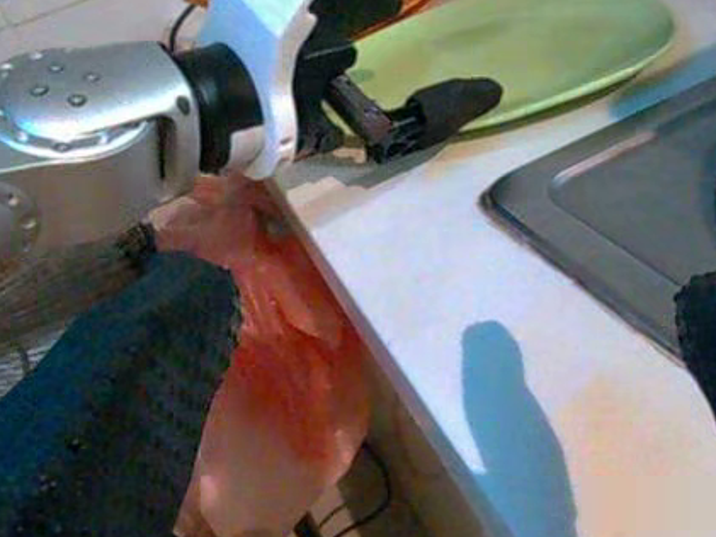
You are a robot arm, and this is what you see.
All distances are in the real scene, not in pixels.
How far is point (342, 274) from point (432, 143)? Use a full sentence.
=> The 3D distance between point (342, 274) and point (432, 143) comes to 8.0 cm.
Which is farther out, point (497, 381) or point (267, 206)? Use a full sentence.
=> Between point (267, 206) and point (497, 381), the one that lies farther from the camera is point (267, 206).
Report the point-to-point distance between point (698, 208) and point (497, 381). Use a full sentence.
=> The 3D distance between point (698, 208) and point (497, 381) comes to 10.4 cm.
